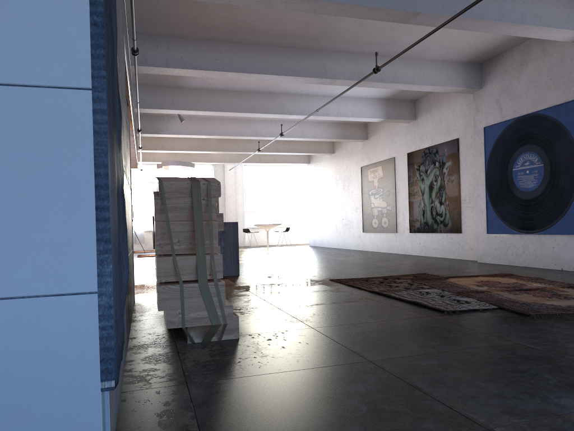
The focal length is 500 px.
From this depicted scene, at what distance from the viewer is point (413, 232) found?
1297 cm

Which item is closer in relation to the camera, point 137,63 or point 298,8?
point 298,8

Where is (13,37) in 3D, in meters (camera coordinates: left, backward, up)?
(0.98, -1.64, 0.62)

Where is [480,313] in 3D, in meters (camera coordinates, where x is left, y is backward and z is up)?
(-1.57, -4.54, -0.80)

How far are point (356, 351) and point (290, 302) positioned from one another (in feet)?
7.53

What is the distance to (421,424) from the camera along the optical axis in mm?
2082

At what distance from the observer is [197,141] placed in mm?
16692

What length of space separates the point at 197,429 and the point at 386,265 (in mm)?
8289

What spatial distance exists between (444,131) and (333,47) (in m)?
4.03

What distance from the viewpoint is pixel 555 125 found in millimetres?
8139

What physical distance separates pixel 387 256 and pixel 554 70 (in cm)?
615

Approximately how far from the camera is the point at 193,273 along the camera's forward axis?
3564 millimetres

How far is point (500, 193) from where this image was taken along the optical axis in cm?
945

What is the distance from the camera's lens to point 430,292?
5788 millimetres

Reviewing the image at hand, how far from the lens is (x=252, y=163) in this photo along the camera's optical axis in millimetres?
20180

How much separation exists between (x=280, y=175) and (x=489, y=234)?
1495 cm

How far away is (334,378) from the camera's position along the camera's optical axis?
108 inches

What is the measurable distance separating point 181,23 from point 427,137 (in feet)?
22.4

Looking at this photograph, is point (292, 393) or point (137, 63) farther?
point (137, 63)

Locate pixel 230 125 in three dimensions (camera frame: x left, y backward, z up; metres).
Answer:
(2.21, -14.15, 2.86)

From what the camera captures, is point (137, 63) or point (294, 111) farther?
point (294, 111)

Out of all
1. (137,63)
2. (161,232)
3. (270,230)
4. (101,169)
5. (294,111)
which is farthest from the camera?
(270,230)

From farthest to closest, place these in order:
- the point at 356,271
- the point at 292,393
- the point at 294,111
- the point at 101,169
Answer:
the point at 294,111 > the point at 356,271 > the point at 292,393 > the point at 101,169
